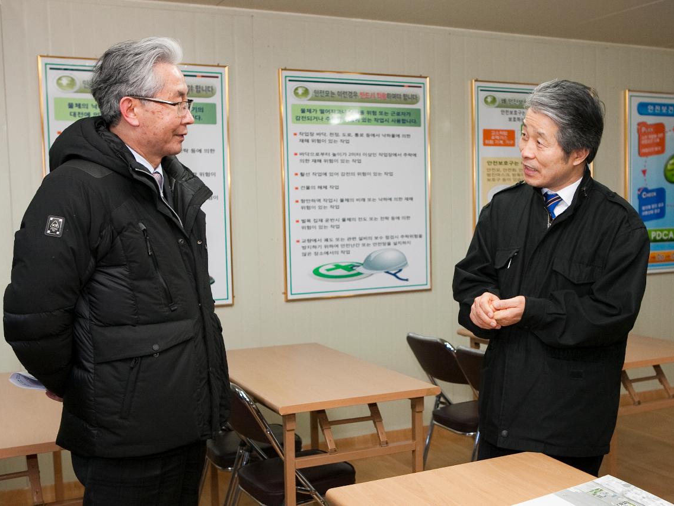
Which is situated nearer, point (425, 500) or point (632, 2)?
point (425, 500)

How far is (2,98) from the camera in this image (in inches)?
135

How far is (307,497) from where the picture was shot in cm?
265

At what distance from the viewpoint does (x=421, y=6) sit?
3970mm

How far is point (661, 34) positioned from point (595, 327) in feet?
12.7

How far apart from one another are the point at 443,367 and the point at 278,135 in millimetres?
1621

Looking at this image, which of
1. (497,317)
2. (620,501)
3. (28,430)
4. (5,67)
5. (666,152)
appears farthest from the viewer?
(666,152)

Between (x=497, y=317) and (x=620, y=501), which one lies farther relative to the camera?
(x=497, y=317)

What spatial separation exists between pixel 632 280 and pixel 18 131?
2.98 metres

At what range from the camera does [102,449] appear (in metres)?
1.56

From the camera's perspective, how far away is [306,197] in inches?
161

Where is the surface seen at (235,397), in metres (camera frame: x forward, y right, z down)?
(2.44, -0.36, 0.51)

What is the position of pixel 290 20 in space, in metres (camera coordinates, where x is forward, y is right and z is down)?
(4.02, -0.27, -1.35)

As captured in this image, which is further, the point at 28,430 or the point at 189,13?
the point at 189,13

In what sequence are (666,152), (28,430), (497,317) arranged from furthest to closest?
(666,152), (28,430), (497,317)

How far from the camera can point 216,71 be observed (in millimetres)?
3843

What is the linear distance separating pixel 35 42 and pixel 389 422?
2980 millimetres

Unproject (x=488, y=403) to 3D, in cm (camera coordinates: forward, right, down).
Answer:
(187, 41, 41)

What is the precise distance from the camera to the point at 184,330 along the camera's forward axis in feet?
5.38

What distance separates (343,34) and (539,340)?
2847 mm

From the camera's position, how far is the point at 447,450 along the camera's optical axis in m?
4.24

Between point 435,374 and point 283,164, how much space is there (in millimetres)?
1471

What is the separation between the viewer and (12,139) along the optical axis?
3447 millimetres
